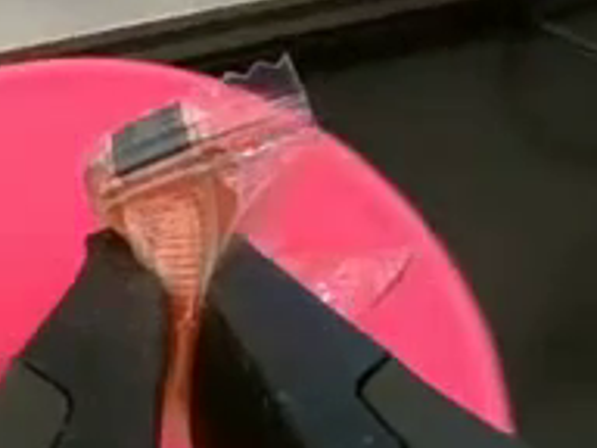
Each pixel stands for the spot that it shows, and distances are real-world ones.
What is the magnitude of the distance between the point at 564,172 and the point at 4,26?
1.183m

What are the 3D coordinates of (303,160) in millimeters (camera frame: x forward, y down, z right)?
(228, -14, 0)

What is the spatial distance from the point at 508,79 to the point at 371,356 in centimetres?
35.3

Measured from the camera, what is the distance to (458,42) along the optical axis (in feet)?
1.383

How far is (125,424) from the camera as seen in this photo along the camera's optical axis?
65mm

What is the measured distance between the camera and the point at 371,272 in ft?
0.746

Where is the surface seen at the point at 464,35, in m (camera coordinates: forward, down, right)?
(0.424, -0.076, 0.064)

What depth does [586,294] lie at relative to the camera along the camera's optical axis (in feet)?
1.222

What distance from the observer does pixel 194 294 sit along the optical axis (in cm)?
8.9

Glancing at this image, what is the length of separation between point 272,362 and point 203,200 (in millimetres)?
35

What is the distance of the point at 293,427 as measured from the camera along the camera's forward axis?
6.6 centimetres

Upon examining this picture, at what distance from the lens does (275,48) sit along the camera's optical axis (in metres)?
0.387

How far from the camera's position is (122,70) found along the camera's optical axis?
0.232m

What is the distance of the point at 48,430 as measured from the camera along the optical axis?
0.063m

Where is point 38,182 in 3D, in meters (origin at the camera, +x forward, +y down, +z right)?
(0.223, -0.009, -0.058)
